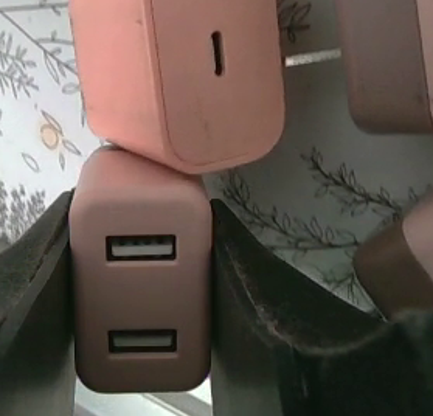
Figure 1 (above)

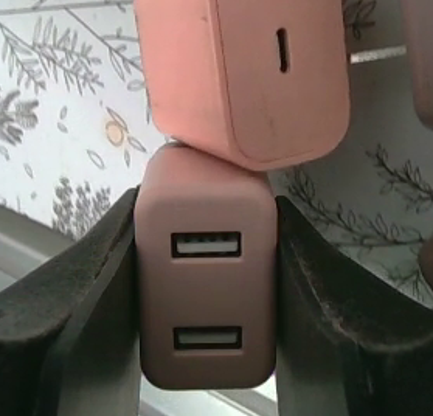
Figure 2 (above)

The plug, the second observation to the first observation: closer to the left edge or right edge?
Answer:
left edge
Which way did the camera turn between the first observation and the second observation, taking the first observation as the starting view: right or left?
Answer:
left
